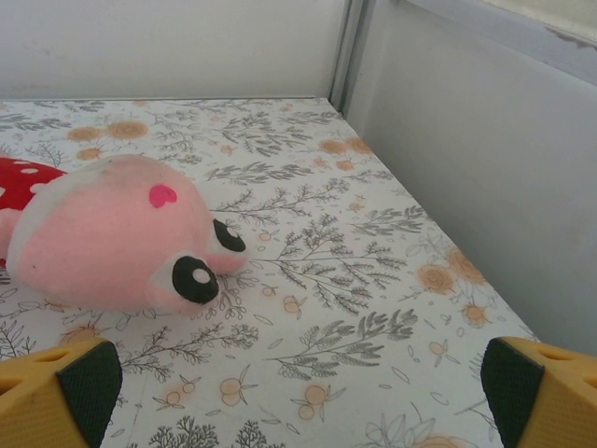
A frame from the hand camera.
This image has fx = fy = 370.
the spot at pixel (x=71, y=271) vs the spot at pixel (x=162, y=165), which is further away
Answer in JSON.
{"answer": "spot at pixel (x=162, y=165)"}
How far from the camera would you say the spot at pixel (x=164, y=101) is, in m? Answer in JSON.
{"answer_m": 0.450}
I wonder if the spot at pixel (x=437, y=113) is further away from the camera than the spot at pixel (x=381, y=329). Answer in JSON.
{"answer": true}
